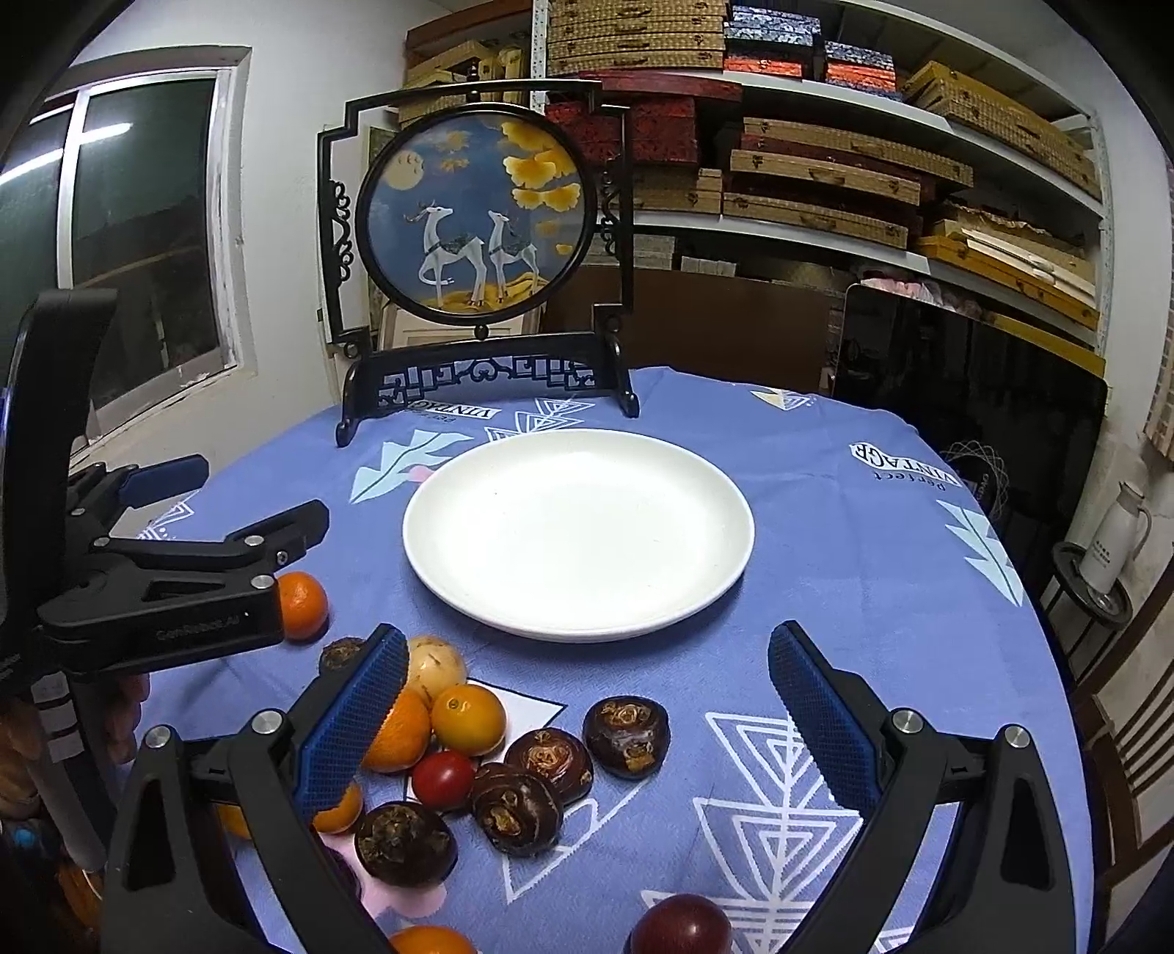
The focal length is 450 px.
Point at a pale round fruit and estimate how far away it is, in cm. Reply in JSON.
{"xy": [434, 667], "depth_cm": 20.9}
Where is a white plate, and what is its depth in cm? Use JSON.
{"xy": [548, 534], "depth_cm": 34.2}
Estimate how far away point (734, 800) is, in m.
0.171
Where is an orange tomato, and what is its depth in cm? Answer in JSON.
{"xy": [467, 713], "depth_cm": 18.3}
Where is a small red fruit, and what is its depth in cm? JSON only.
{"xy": [442, 776], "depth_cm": 16.2}
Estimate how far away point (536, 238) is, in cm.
49.4
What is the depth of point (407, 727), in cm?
17.3
